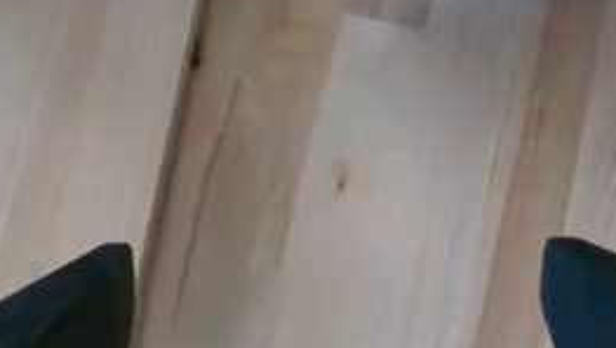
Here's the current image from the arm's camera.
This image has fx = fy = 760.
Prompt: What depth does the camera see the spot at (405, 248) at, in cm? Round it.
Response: 38

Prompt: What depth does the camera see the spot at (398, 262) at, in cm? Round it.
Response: 38

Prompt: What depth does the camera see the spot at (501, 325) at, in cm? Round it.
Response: 38

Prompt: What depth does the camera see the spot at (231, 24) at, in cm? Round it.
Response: 40

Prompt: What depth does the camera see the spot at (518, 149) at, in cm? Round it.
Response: 39

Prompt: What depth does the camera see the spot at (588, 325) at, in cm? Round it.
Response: 9

